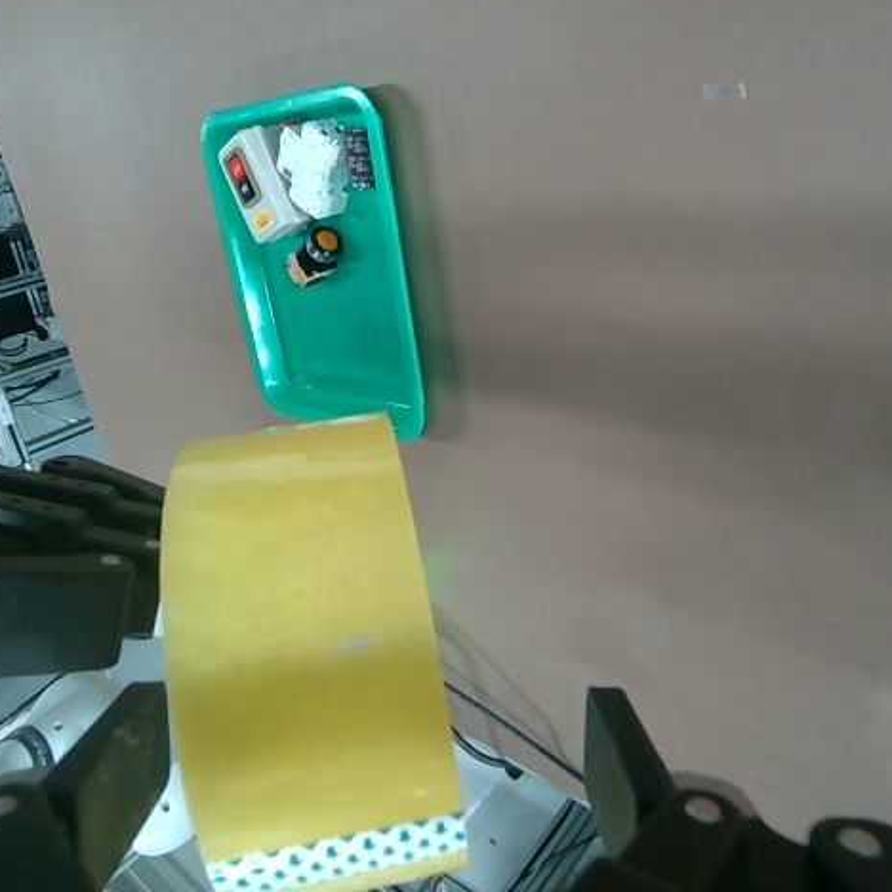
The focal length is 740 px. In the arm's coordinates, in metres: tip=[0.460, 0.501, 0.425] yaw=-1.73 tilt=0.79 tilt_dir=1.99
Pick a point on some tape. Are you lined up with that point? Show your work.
Tape: pixel (307, 624)
Spot straight below the gripper: (385, 706)
Error right in the picture ≈ -0.010 m
Error up in the picture ≈ 0.027 m
Picture right, in the arm's axes = (cos(yaw), sin(yaw)) = (cos(-1.73), sin(-1.73)) = (-0.159, -0.987)
Picture up, in the arm's axes = (-sin(yaw), cos(yaw)) = (0.987, -0.159)
Move = error right * picture right + error up * picture up = -0.010 * (-0.159, -0.987) + 0.027 * (0.987, -0.159) = (0.028, 0.006) m
Goal = tip + move = (0.460, 0.501) + (0.028, 0.006) = (0.488, 0.507) m
Distance to move = sqrt(0.028^2 + 0.006^2) = 0.029 m
Lined up (within 0.02 m)? 0.029 >= 0.02, so no
